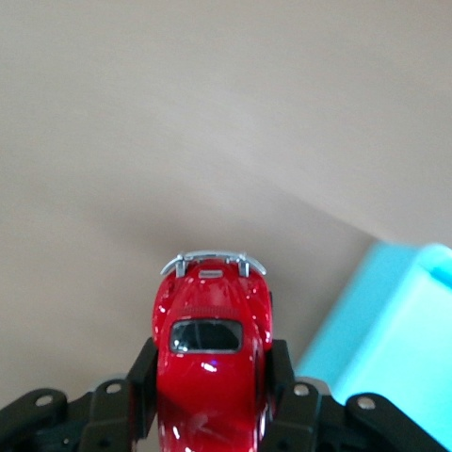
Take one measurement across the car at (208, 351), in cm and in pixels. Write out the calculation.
Actual size ≈ 4.0 cm
Edges: (158, 351), (267, 351)
Apparent size = 267 - 158 = 109 px
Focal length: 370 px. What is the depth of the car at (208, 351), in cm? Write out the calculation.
Distance from the camera = focal length · actual size / apparent size = 370 · 4.0 / 109 = 13.6 cm
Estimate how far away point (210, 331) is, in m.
0.127
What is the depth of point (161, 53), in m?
0.327
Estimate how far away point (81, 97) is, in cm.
32.8
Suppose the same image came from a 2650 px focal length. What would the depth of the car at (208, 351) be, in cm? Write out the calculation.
Distance from the camera = focal length · actual size / apparent size = 2650 · 4.0 / 109 = 97.2 cm
